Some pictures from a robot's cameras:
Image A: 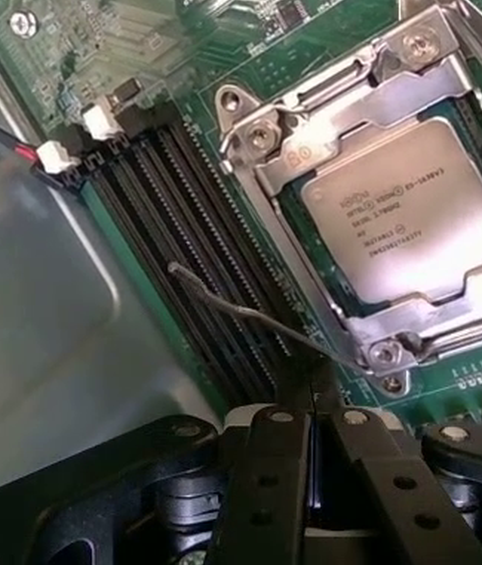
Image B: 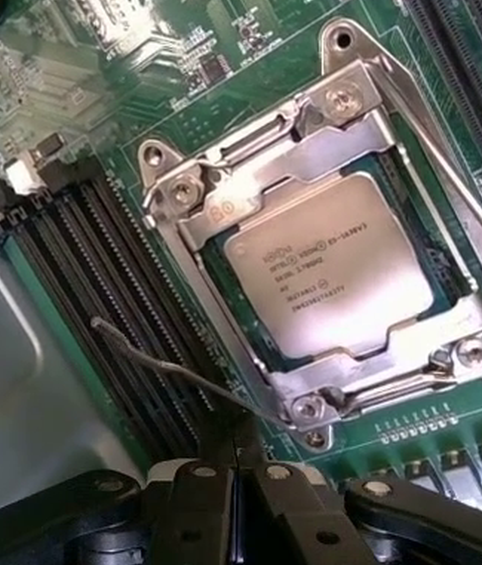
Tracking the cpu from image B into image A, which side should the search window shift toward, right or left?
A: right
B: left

A: right

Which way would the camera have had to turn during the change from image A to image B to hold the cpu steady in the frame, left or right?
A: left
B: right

A: left

